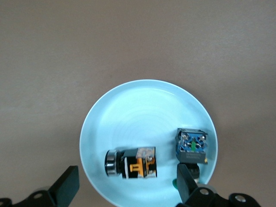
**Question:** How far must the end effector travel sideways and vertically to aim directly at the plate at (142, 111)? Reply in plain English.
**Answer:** 1.5 cm to the right and 4.6 cm up, roughly.

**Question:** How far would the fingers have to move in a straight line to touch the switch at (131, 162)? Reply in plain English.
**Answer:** approx 4.4 cm

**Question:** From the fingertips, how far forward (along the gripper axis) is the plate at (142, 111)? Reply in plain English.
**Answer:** Roughly 7.7 cm.

